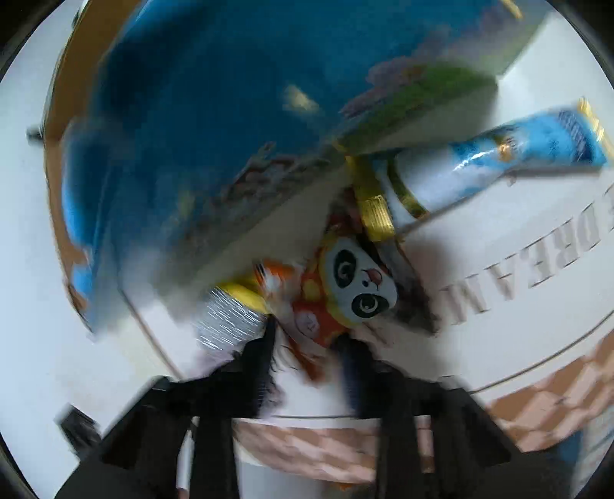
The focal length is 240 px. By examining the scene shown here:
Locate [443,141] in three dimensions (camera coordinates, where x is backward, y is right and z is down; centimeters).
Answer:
(-9.2, 6.8, -5.9)

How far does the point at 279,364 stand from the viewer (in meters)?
0.197

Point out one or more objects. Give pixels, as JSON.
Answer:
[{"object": "orange panda snack packet", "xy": [326, 303]}]

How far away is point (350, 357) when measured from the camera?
9.0cm

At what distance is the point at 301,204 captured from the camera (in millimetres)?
137

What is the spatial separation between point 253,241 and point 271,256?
0.017 meters

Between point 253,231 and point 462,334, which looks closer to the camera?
point 462,334

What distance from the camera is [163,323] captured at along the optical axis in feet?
0.921

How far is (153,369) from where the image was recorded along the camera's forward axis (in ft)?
1.319

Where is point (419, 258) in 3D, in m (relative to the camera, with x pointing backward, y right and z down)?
(-0.118, 0.062, -0.002)

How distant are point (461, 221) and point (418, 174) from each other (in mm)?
39

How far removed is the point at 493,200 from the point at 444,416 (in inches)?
4.00

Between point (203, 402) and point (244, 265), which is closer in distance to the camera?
point (203, 402)

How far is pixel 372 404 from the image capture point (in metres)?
0.066

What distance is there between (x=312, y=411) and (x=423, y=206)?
0.702 ft

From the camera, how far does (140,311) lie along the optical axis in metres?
0.316

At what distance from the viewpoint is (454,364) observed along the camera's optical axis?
0.127 m

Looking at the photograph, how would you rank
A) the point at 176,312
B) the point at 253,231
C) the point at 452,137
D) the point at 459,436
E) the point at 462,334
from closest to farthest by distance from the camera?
the point at 459,436, the point at 452,137, the point at 462,334, the point at 253,231, the point at 176,312
